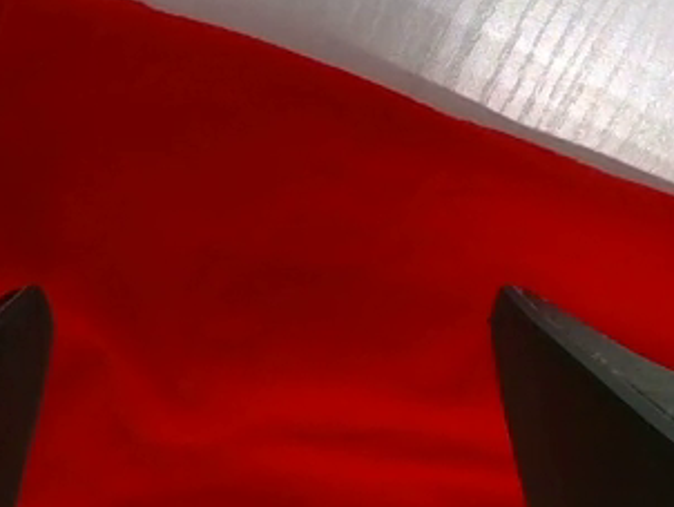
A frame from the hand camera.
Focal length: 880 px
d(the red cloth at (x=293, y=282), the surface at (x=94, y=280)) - 41 mm.
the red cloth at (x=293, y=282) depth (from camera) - 184 mm.
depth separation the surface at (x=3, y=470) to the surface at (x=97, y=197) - 46 mm.
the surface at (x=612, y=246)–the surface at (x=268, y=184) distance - 74 mm.
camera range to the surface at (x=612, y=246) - 187 mm.
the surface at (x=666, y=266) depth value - 189 mm.
